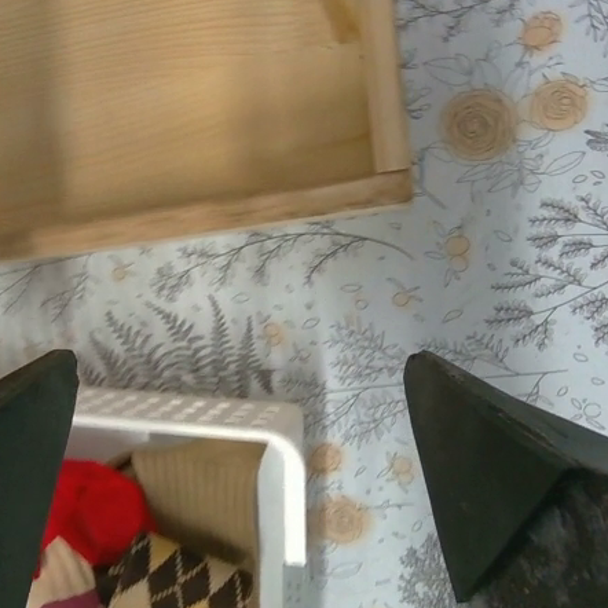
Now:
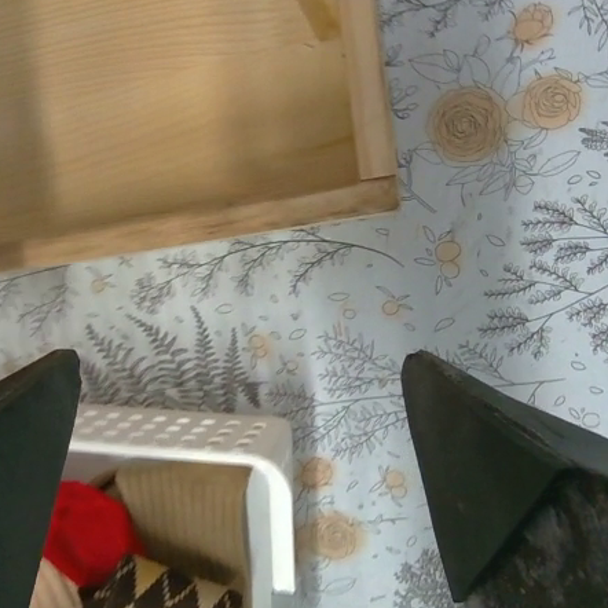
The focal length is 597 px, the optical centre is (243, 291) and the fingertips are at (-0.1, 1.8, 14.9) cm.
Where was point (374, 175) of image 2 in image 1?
[389, 168]
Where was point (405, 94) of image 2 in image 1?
[419, 95]
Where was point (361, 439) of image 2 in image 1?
[369, 426]
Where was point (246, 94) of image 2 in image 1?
[267, 92]
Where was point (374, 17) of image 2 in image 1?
[392, 20]
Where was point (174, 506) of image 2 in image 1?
[187, 487]
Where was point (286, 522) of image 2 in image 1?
[299, 499]
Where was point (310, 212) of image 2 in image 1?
[327, 203]
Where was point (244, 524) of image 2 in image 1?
[255, 506]
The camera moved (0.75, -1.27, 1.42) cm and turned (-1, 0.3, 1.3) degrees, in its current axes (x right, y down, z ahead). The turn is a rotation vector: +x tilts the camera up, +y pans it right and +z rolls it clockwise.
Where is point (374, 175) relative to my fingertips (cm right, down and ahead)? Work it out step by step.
Match in image 1: (389, 168)
Lens distortion: small
With the camera's turn undone = (389, 168) rotated by (1, -0.3, -1.3) degrees = (383, 154)
Shift in y = 154 − 175 = -21 px
Pixels from centre = 154 − 291 = -137 px
Depth = (focal length × move down − pixels from centre × move ahead) / shift = (597 × (-1.27) − (-137) × 1.42) / (-21) = (-758.19 − (-194.54)) / (-21) = -563.65 / (-21) = 26.8 cm
Right of the camera = (x − centre x) × depth / focal length = (374 − 243) × 26.8 / 597 = 5.9 cm
Down from the camera = (y − centre y) × depth / focal length = (175 − 291) × 26.8 / 597 = -5.2 cm
From the fingertips = (right, down, depth) − fingertips = (5.9, -5.2, 26.8) − (-0.1, 1.8, 14.9) = (6.0, -7.0, 11.9) cm
Would closing now pinch that exact spot? no
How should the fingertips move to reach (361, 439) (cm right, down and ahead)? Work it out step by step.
Match in image 1: (369, 426)
Lens distortion: small
With the camera's turn undone = (369, 426) rotated by (1, -0.3, -1.3) degrees = (368, 412)
Shift in y = 412 − 439 = -27 px
Pixels from centre = 412 − 291 = 121 px
Depth = (focal length × move down − pixels from centre × move ahead) / shift = (597 × (-1.27) − 121 × 1.42) / (-27) = (-758.19 − 171.82) / (-27) = -930.01 / (-27) = 34.4 cm
Right of the camera = (x − centre x) × depth / focal length = (361 − 243) × 34.4 / 597 = 6.8 cm
Down from the camera = (y − centre y) × depth / focal length = (439 − 291) × 34.4 / 597 = 8.5 cm
From the fingertips = (right, down, depth) − fingertips = (6.8, 8.5, 34.4) − (-0.1, 1.8, 14.9) = (6.9, 6.7, 19.5) cm
Would closing now pinch that exact spot? no
